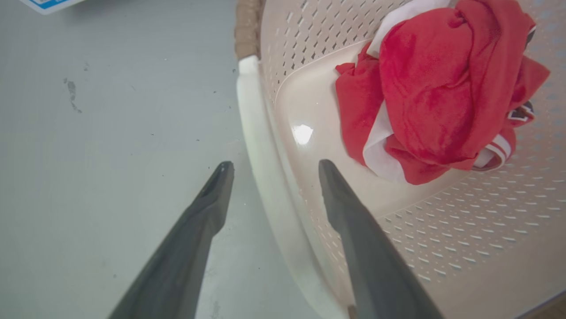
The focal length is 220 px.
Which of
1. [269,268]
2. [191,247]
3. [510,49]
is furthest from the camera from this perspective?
[269,268]

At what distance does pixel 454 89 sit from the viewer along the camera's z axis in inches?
7.57

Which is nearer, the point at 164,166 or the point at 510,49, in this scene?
the point at 510,49

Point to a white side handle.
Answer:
[261,146]

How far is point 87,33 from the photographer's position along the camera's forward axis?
0.792 feet

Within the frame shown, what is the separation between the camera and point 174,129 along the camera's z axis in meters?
0.25

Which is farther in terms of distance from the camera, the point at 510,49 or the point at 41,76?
the point at 41,76

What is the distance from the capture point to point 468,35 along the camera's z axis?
0.18 m

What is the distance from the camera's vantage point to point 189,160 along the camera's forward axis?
0.25m

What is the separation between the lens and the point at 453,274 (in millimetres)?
156

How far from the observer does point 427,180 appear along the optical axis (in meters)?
0.25

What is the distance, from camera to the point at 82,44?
0.24 meters

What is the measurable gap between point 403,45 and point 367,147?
4.06 inches

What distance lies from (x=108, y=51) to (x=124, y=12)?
1.92 inches

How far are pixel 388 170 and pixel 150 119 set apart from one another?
0.28 meters

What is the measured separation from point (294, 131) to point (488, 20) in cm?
20.2

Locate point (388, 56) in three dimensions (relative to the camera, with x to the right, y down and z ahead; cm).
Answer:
(10.2, -9.3, 20.6)

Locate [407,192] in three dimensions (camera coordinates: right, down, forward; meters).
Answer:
(0.147, 0.047, 0.254)
